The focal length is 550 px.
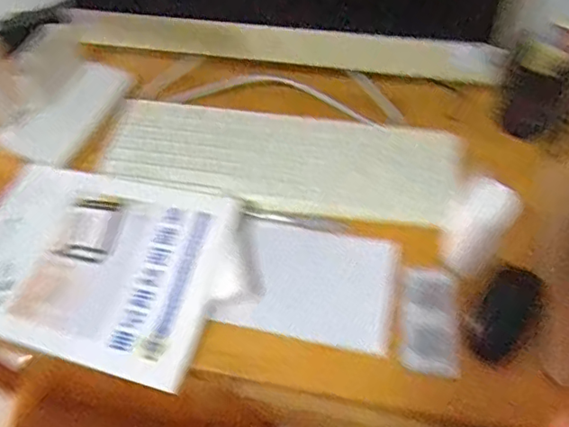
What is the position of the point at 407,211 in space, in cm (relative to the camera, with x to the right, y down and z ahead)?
(13.4, -0.2, 59.9)

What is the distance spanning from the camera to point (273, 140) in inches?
25.47

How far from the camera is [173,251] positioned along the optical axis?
1.924 feet

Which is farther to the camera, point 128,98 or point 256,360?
point 128,98

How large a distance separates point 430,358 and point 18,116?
1.850 ft

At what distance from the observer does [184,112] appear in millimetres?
684

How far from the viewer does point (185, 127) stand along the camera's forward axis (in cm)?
66.9

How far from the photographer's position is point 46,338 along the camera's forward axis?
0.561 meters

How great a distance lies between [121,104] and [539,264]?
1.741ft

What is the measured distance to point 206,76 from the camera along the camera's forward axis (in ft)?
2.358

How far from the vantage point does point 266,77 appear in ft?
2.364

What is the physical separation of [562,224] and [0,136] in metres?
0.653

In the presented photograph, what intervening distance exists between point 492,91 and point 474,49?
5.3 cm

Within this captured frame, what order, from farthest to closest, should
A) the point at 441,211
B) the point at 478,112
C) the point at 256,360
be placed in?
the point at 478,112, the point at 441,211, the point at 256,360

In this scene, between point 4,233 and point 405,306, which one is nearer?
point 405,306

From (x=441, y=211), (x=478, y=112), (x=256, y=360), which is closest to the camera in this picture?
(x=256, y=360)

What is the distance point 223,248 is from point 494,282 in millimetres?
279

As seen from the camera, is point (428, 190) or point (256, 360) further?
point (428, 190)

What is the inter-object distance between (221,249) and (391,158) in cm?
22.1

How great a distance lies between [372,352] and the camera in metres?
0.536

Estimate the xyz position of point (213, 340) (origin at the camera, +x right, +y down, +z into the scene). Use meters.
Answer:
(-0.069, 0.125, 0.538)

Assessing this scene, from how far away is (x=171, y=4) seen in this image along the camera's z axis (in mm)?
752

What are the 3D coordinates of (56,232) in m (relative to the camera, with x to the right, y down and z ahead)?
(-0.257, 0.022, 0.619)
